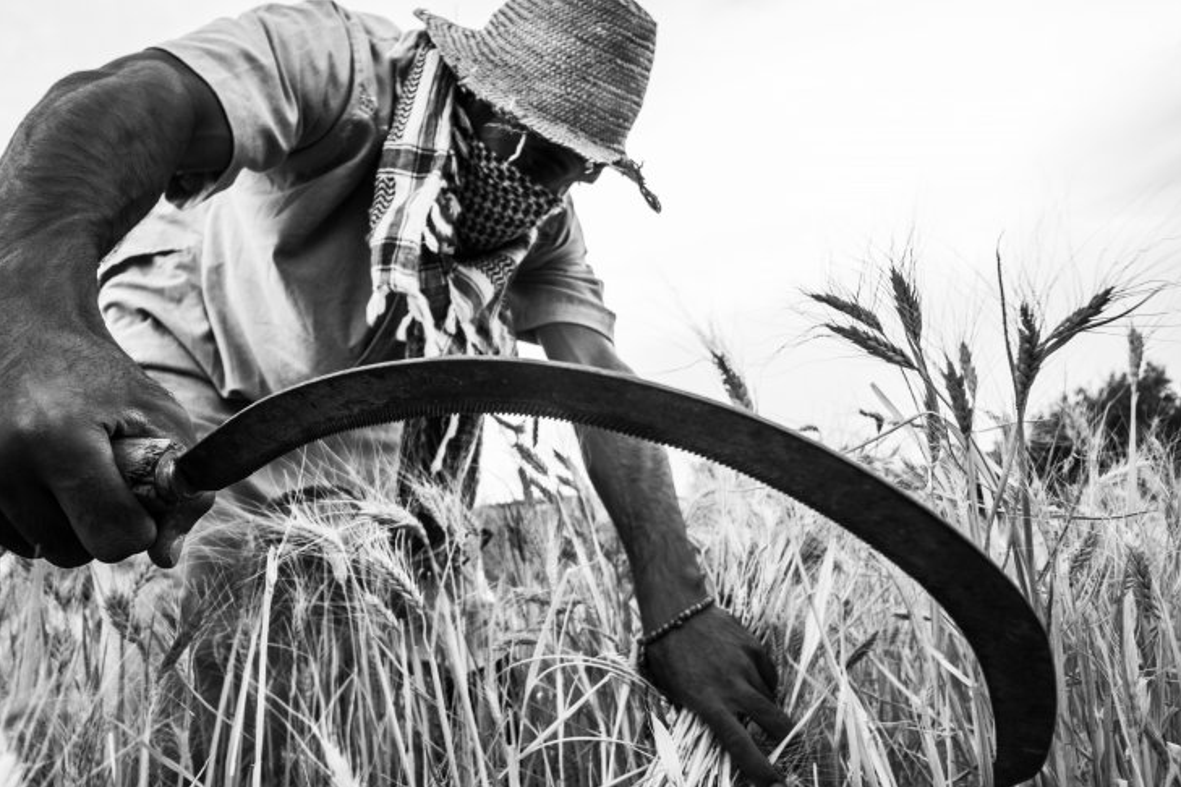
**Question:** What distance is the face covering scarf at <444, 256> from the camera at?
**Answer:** 45 inches

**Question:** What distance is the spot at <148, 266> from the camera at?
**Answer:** 50 inches

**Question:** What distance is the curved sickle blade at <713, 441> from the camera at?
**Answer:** 20 inches

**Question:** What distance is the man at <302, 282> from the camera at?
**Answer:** 46 inches

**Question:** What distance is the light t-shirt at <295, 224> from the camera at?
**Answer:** 44 inches

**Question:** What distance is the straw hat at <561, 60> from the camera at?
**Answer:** 44 inches

